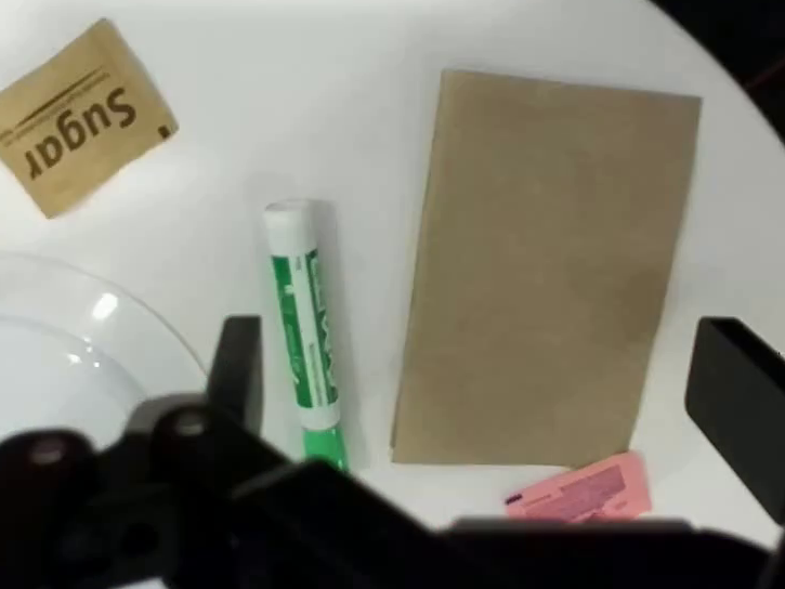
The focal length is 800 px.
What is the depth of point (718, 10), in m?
1.071
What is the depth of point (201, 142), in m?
0.304
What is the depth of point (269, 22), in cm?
29.2
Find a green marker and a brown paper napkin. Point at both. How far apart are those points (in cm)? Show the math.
Green marker: pixel (291, 236), depth ≈ 30.6 cm
Brown paper napkin: pixel (561, 160), depth ≈ 31.5 cm
Offset across the image ≈ 11.0 cm
Depth offset = 31.5 − 30.6 = 0.9 cm
Total distance = √(offset across the image² + depth offset²) = √(11.0² + 0.9²) = 11.0 cm
